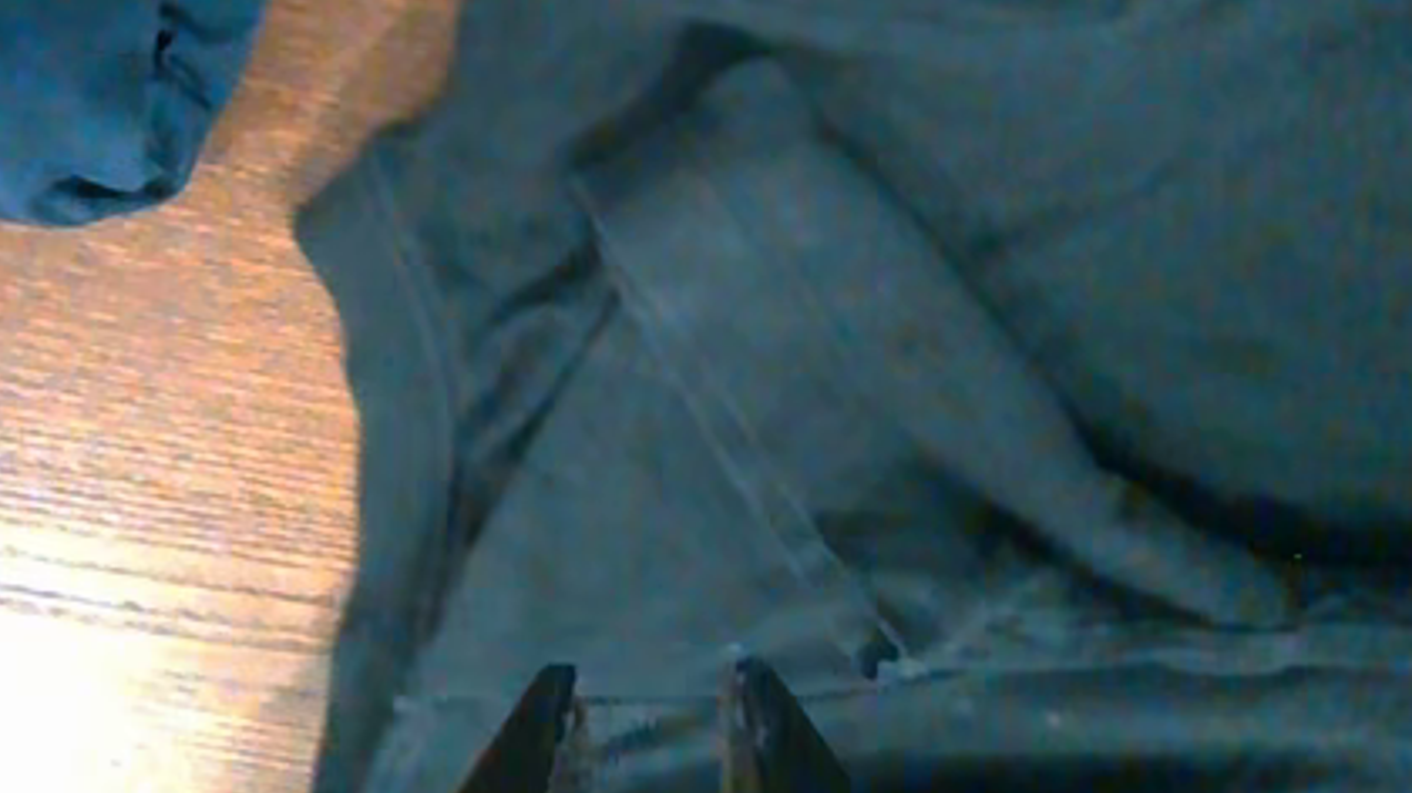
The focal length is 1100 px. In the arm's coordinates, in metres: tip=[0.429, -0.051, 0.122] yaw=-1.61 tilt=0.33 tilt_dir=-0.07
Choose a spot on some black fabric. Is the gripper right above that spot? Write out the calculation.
Black fabric: at (1023, 263)
Going straight down, the gripper lands at: (653, 422)
Offset right in the picture ≈ 0.076 m
Offset up in the picture ≈ 0.034 m
Picture right, in the arm's axes = (cos(yaw), sin(yaw)) = (cos(-1.61), sin(-1.61)) = (-0.039, -0.999)
Picture up, in the arm's axes = (-sin(yaw), cos(yaw)) = (0.999, -0.039)
Move = offset right × picture right + offset up × picture up = 0.076 × (-0.039, -0.999) + 0.034 × (0.999, -0.039) = (0.031, -0.077) m
Goal = tip + move = (0.429, -0.051) + (0.031, -0.077) = (0.460, -0.128) m
Length of the move = √(0.031² + (-0.077)²) = 0.083 m
Lined up (within 0.02 m)? 0.083 ≥ 0.02, so no
